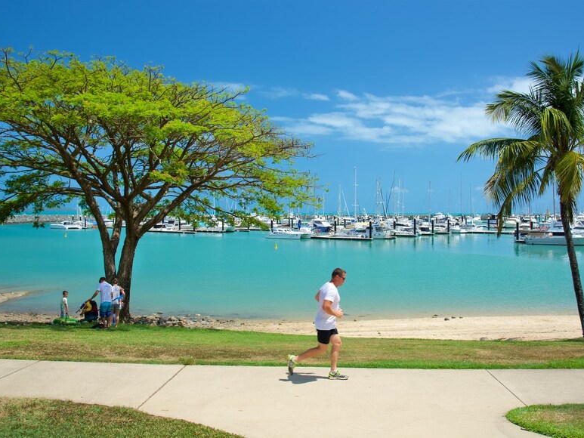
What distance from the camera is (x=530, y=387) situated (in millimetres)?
7430

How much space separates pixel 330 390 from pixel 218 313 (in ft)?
69.7

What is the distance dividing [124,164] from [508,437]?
1497cm

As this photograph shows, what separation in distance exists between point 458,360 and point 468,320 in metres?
15.5

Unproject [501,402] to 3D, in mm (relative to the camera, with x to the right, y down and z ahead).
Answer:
(2663, 2341, 6709)

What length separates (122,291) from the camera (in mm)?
17043

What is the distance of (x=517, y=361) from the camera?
9.29 m

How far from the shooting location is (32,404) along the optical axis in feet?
21.6

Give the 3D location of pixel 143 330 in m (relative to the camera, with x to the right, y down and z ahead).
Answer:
(-4.40, 3.30, 16.11)

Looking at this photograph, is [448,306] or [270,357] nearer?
[270,357]

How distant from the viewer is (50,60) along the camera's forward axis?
15.9 m

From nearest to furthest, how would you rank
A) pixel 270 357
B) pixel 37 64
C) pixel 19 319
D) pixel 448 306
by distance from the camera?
1. pixel 270 357
2. pixel 37 64
3. pixel 19 319
4. pixel 448 306

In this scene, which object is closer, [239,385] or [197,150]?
[239,385]

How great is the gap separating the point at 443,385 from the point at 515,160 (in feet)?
35.4

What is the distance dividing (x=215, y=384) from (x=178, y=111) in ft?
31.7

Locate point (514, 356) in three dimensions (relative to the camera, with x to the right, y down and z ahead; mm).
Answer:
(4151, 2577, 9842)

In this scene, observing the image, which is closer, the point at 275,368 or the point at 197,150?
the point at 275,368

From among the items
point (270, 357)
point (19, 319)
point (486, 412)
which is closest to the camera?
point (486, 412)

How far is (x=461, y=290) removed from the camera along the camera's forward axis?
36377 millimetres

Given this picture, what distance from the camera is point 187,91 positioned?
17.5 metres

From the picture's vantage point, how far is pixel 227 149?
57.1ft

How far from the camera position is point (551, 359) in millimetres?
9359

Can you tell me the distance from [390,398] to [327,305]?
5.04ft
